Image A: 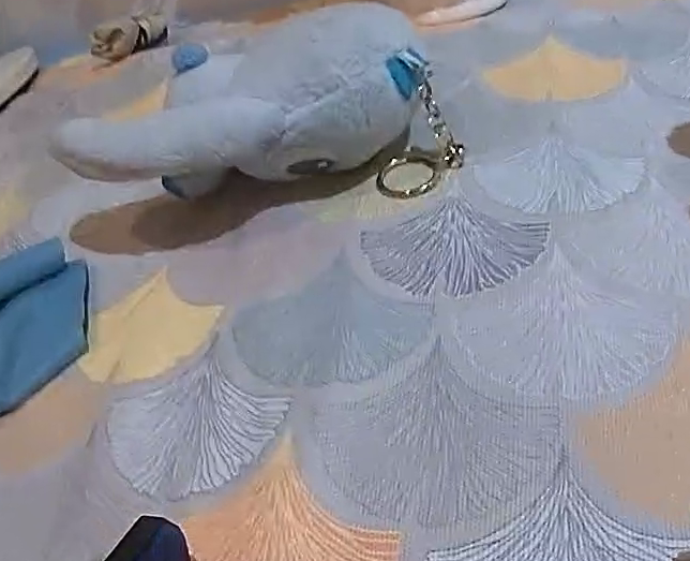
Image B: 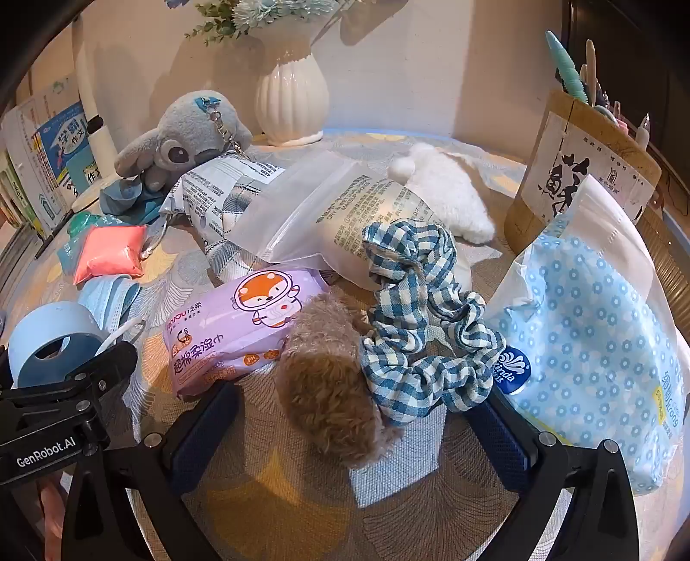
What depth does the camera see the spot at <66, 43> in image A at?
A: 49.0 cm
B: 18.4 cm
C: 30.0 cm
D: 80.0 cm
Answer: A
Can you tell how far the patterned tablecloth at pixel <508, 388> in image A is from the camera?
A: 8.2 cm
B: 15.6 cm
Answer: B
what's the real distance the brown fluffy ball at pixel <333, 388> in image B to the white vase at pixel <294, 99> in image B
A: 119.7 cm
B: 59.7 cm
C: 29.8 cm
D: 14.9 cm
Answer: C
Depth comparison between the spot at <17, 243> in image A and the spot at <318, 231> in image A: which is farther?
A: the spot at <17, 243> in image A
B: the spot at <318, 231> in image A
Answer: A
